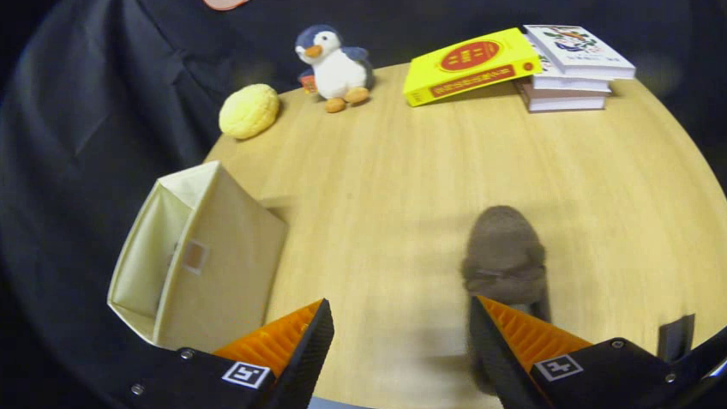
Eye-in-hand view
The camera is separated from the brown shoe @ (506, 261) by 22.2cm.
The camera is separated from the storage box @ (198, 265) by 26.6cm.
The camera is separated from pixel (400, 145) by 45.9cm.
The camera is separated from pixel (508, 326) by 10.0cm.
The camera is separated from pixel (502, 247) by 23.2cm.
